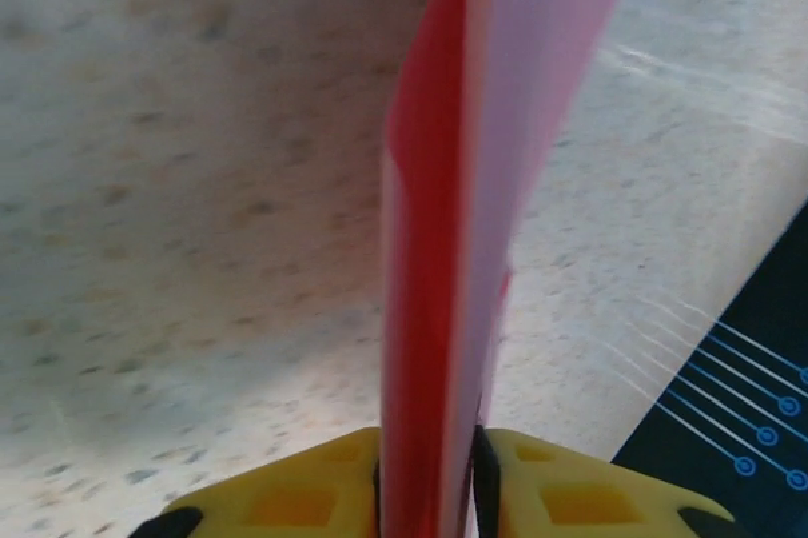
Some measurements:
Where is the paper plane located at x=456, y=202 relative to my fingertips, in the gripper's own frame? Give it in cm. right 0.4 / up 3.7 / forward 2.7
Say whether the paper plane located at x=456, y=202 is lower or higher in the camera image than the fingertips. higher
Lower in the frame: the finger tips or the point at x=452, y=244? the finger tips
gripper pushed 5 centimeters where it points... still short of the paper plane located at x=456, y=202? no
